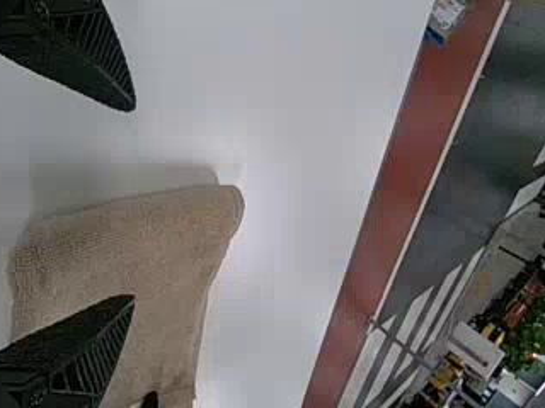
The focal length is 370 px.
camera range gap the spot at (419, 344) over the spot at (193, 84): 546.9 cm
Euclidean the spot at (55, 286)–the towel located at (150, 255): 7.3 cm
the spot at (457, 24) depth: 179.9 cm
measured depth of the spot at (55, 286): 27.6 cm
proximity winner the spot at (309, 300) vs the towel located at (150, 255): the towel located at (150, 255)
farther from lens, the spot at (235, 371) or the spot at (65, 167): the spot at (235, 371)
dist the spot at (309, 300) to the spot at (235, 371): 15.1 cm
